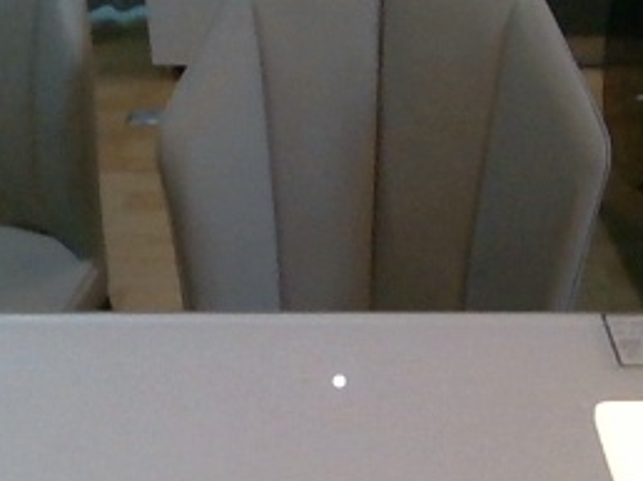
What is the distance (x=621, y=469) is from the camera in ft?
2.155

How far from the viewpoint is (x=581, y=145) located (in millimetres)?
967

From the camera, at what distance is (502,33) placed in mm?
1026

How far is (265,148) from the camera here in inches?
41.24

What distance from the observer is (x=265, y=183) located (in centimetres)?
105.3

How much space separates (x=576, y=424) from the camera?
703 millimetres

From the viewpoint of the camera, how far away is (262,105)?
104.2 cm

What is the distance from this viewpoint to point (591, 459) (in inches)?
26.32

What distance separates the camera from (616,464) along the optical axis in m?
0.662
